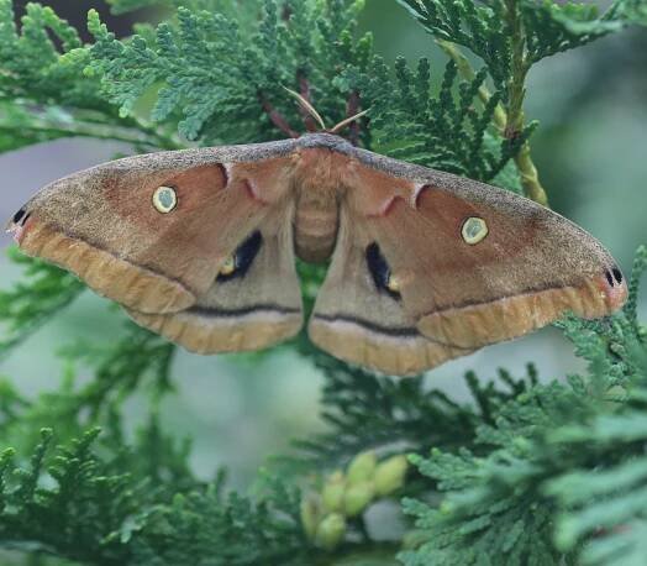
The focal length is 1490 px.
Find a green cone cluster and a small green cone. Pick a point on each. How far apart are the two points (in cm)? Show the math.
Green cone cluster: at (350, 496), depth ≈ 32.3 cm
Small green cone: at (333, 492), depth ≈ 32.4 cm
Gap across the image ≈ 0.4 cm
Depth gap = 32.4 − 32.3 = 0.1 cm
Total distance = √(gap across the image² + depth gap²) = √(0.4² + 0.1²) = 0.4 cm
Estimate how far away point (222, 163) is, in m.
0.314
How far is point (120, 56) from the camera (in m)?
0.295
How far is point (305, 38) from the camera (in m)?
0.310
